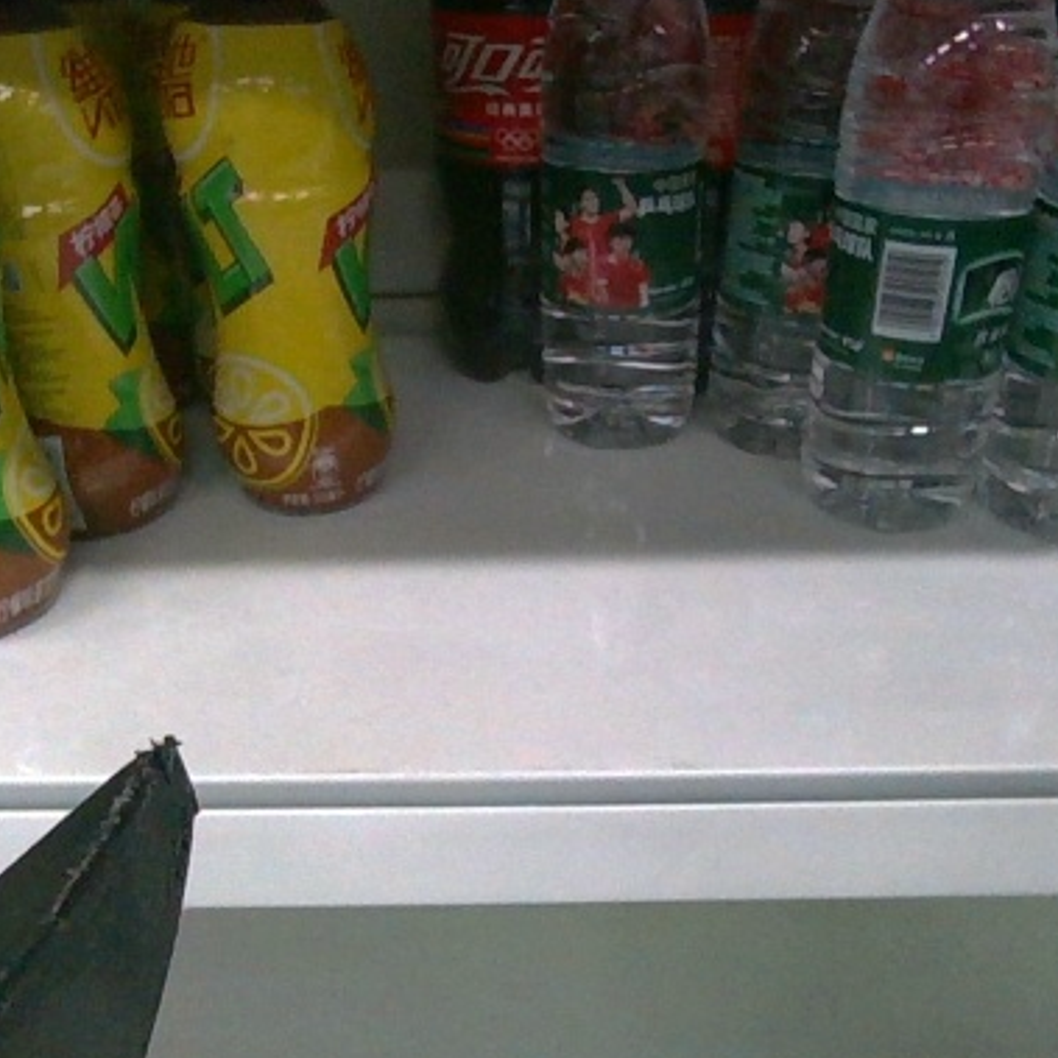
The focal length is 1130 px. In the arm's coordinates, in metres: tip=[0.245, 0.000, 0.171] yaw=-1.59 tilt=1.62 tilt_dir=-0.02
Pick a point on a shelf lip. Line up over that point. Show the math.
Shelf lip: at (604, 838)
Where the gripper would land: below the image
Offset right in the image ≈ 0.007 m
Offset up in the image ≈ 0.151 m
Image right, in the arm's axes = (cos(yaw), sin(yaw)) = (cos(-1.59), sin(-1.59)) = (-0.019, -1.000)
Image up, in the arm's axes = (-sin(yaw), cos(yaw)) = (1.000, -0.019)
Move = offset right * image right + offset up * image up = 0.007 * (-0.019, -1.000) + 0.151 * (1.000, -0.019) = (0.151, -0.010) m
New position = tip + move = (0.245, 0.000) + (0.151, -0.010) = (0.396, -0.010) m
Distance to move = sqrt(0.151^2 + (-0.010)^2) = 0.151 m
Lined up to begin with (within 0.02 m)? 0.151 >= 0.02, so no
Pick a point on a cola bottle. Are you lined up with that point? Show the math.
Cola bottle: at (495, 129)
Where the gripper would land: below the image
Offset right in the image ≈ -0.027 m
Offset up in the image ≈ 0.408 m
Image right, in the arm's axes = (cos(yaw), sin(yaw)) = (cos(-1.59), sin(-1.59)) = (-0.019, -1.000)
Image up, in the arm's axes = (-sin(yaw), cos(yaw)) = (1.000, -0.019)
Move = offset right * image right + offset up * image up = -0.027 * (-0.019, -1.000) + 0.408 * (1.000, -0.019) = (0.409, 0.019) m
New position = tip + move = (0.245, 0.000) + (0.409, 0.019) = (0.654, 0.019) m
Distance to move = sqrt(0.409^2 + 0.019^2) = 0.409 m
Lined up (within 0.02 m)? 0.409 >= 0.02, so no
